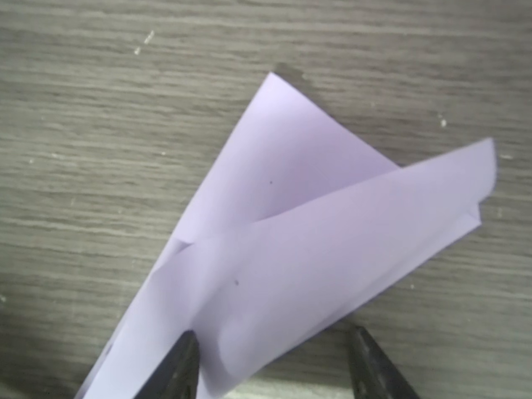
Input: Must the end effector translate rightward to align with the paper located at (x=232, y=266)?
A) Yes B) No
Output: B
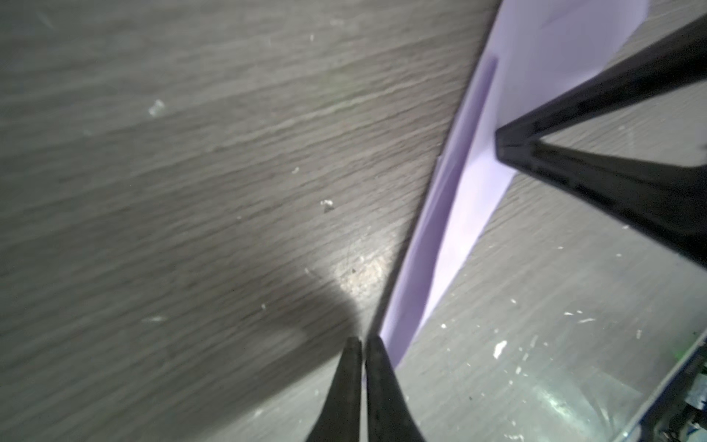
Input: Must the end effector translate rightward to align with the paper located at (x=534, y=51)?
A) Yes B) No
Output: A
